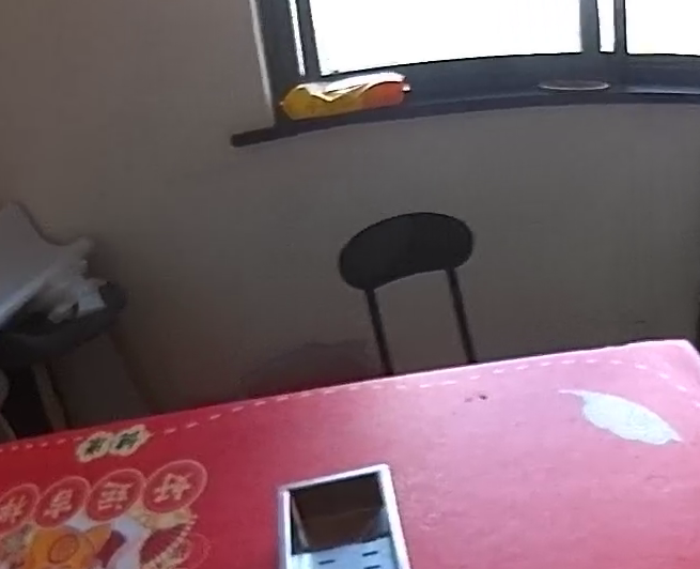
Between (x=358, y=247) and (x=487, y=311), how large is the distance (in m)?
0.469

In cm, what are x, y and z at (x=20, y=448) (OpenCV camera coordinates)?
(-44.3, 18.6, 78.1)

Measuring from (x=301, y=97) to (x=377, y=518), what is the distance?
0.982 meters

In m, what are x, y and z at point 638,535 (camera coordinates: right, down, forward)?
(0.231, 0.197, 0.466)

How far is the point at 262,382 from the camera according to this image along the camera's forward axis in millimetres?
1495

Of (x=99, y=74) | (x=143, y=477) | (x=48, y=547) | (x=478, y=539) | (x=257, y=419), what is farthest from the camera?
(x=99, y=74)

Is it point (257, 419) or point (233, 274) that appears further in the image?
point (233, 274)

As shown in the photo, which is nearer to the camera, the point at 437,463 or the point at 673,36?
the point at 437,463

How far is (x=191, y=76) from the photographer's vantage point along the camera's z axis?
1.322 m

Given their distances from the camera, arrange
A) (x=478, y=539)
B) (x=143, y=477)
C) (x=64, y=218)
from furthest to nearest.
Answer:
(x=64, y=218) → (x=143, y=477) → (x=478, y=539)

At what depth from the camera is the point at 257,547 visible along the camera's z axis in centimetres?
54.4

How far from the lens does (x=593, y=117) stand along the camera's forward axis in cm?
131.2

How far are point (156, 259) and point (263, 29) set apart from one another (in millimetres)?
545

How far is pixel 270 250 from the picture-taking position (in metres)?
1.444

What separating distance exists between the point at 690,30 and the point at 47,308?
1.539 metres

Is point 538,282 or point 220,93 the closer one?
point 220,93

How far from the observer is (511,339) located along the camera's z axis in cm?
151.9

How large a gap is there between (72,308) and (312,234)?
52.4 cm

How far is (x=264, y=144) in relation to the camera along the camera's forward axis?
1360 mm

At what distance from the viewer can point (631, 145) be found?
52.42 inches

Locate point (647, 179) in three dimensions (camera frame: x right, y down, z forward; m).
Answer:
(0.639, -0.259, 1.357)

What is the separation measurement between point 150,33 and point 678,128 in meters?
1.137

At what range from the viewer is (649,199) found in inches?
54.21
